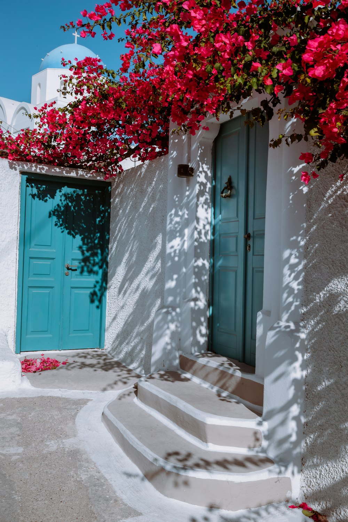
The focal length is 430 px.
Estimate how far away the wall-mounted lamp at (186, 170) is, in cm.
432.4
